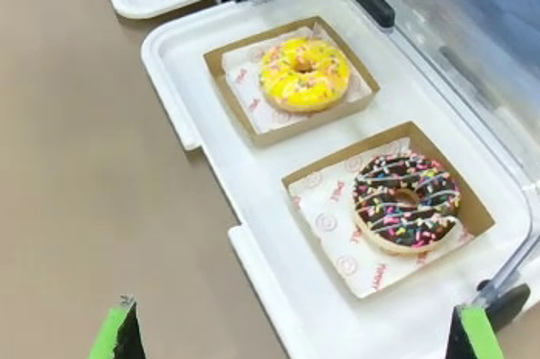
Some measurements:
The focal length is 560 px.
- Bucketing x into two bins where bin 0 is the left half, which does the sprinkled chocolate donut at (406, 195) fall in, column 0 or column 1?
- column 1
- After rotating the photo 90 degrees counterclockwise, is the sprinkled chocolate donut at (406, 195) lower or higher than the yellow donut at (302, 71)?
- higher
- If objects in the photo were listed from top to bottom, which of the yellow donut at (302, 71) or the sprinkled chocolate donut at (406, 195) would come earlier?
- the yellow donut
